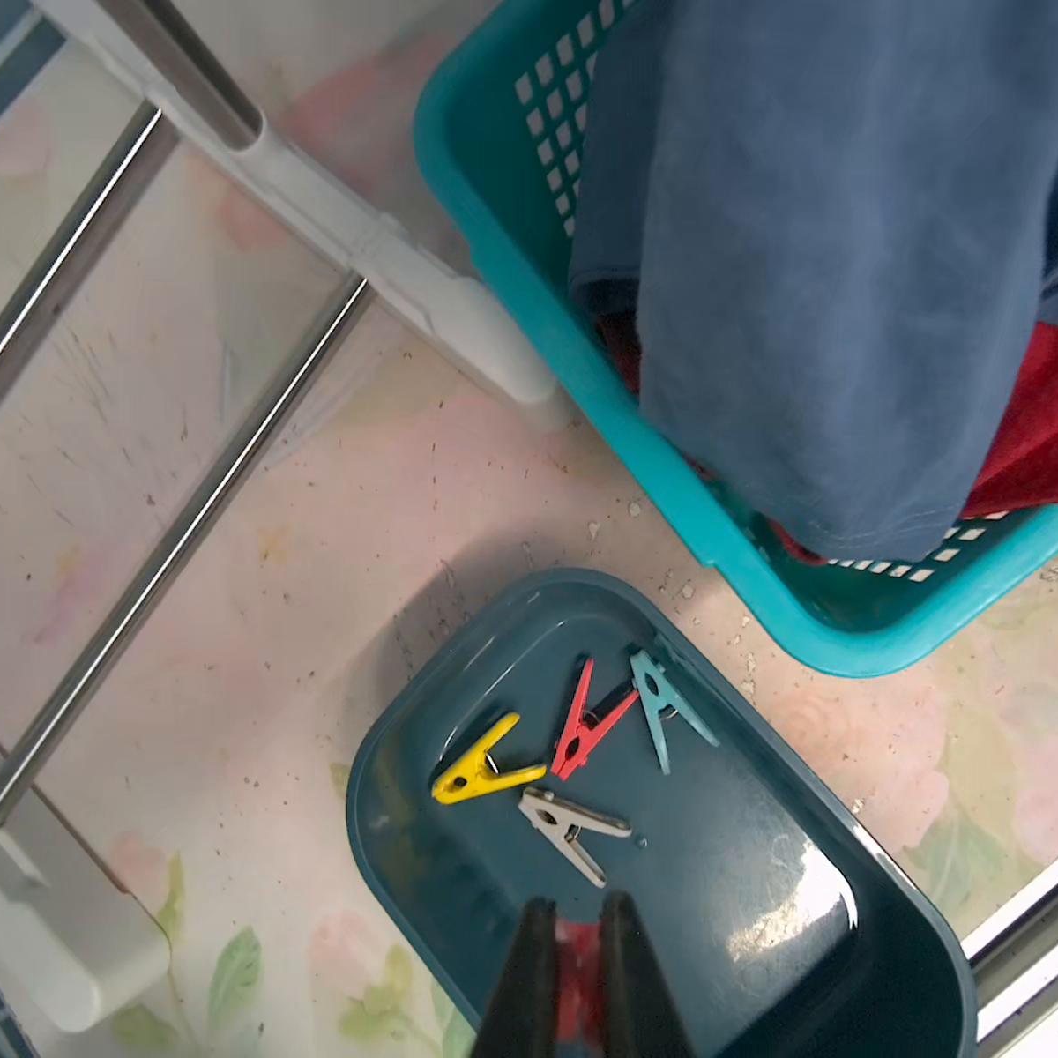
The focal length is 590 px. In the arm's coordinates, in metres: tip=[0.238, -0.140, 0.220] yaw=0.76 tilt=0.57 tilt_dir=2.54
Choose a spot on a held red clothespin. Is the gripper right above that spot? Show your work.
Held red clothespin: pixel (580, 971)
Spot straight below the gripper: (631, 714)
Error right in the image: about 0.002 m
Error up in the image: about -0.003 m
Image right, in the arm's axes = (cos(yaw), sin(yaw)) = (cos(0.76), sin(0.76)) = (0.725, 0.689)
Image up, in the arm's axes = (-sin(yaw), cos(yaw)) = (-0.689, 0.725)
Move = error right * image right + error up * image up = 0.002 * (0.725, 0.689) + (-0.003) * (-0.689, 0.725) = (0.004, -0.001) m
Target = tip + move = (0.238, -0.140) + (0.004, -0.001) = (0.242, -0.141) m
Length of the move = sqrt(0.004^2 + (-0.001)^2) = 0.004 m
Lined up (within 0.02 m)? 0.004 < 0.02, so yes
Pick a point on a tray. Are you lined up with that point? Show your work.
Tray: pixel (759, 880)
Spot straight below the gripper: (631, 714)
Error right in the image: about 0.060 m
Error up in the image: about -0.072 m
Image right, in the arm's axes = (cos(yaw), sin(yaw)) = (cos(0.76), sin(0.76)) = (0.725, 0.689)
Image up, in the arm's axes = (-sin(yaw), cos(yaw)) = (-0.689, 0.725)
Move = error right * image right + error up * image up = 0.060 * (0.725, 0.689) + (-0.072) * (-0.689, 0.725) = (0.093, -0.011) m
Target = tip + move = (0.238, -0.140) + (0.093, -0.011) = (0.331, -0.151) m
Length of the move = sqrt(0.093^2 + (-0.011)^2) = 0.094 m
Lined up (within 0.02 m)? 0.094 >= 0.02, so no
